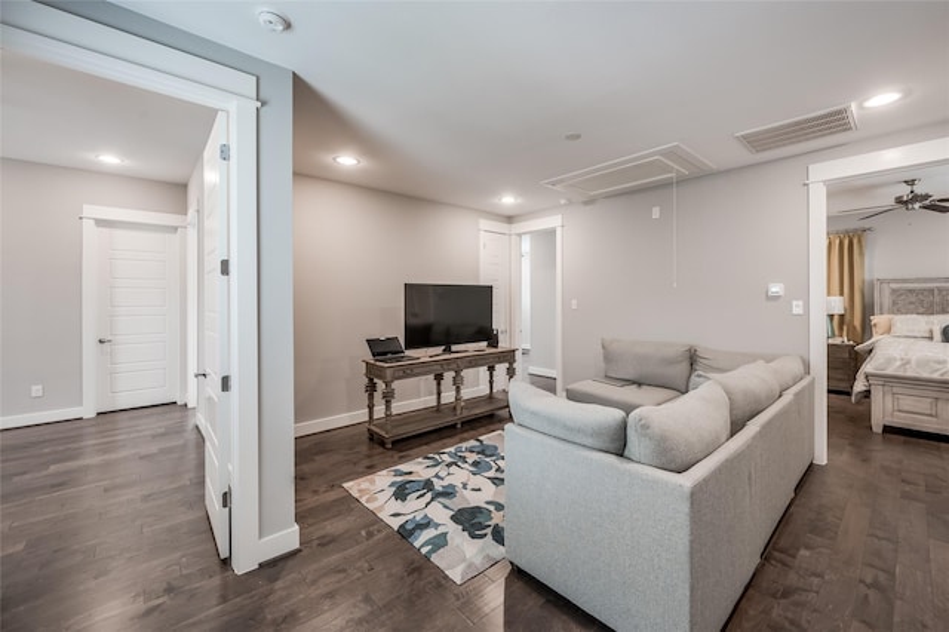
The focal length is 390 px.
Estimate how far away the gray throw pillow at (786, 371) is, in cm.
277.9
